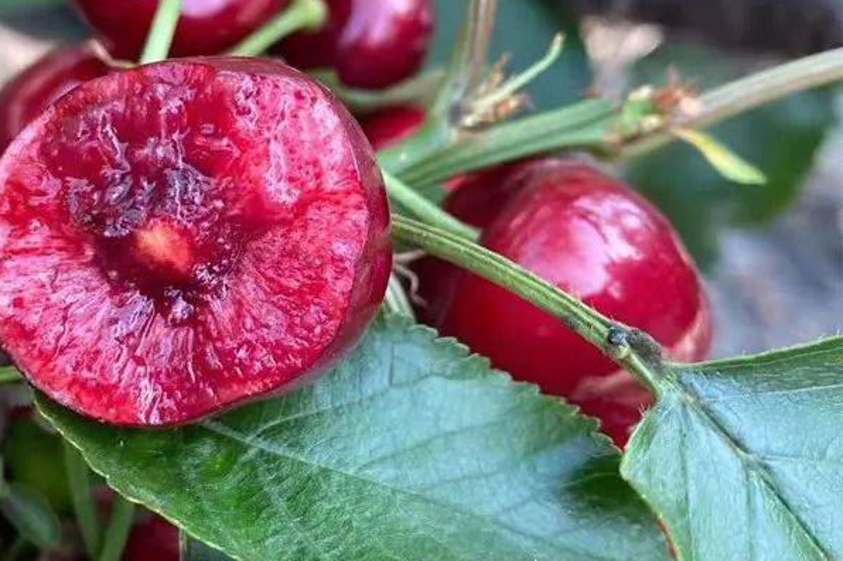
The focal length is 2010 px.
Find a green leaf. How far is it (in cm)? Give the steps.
Pixel: (400, 481)
Edge pixels: (38, 407), (649, 520)
Size in pixels = √((649 − 38)² + (520 − 407)²) = 621 px
Real size ≈ 4.0 cm
Depth = focal length × real size / size in pixels = 2010 × 4.0 / 621 = 12.9 cm
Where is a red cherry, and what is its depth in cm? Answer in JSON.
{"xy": [180, 240], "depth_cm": 13.1}
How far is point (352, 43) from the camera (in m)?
0.19
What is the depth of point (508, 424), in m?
0.13
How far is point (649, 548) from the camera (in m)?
0.13
